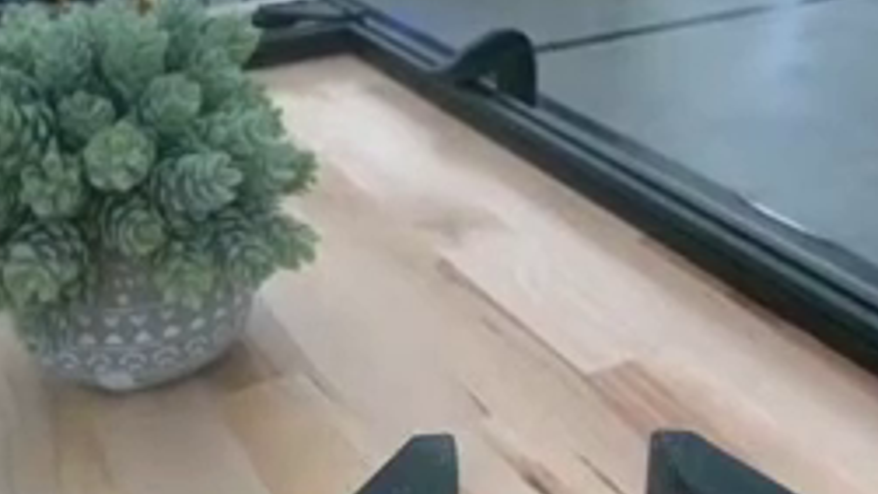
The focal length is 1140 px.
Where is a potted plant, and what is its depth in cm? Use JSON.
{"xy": [85, 166], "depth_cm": 35.3}
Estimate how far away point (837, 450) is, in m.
0.397
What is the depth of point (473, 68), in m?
0.703
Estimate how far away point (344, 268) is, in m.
0.519
